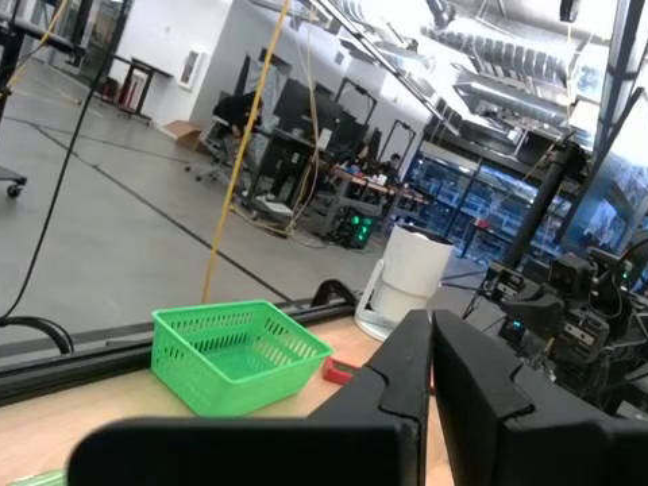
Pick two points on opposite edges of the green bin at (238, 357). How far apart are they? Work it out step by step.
Real size: about 17.0 cm
Opposite edges: (151, 366), (331, 350)
Apparent size = sqrt((331 - 151)^2 + (366 - 350)^2) = 181 px
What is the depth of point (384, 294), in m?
0.719
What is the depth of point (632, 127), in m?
1.167
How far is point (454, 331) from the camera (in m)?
0.091
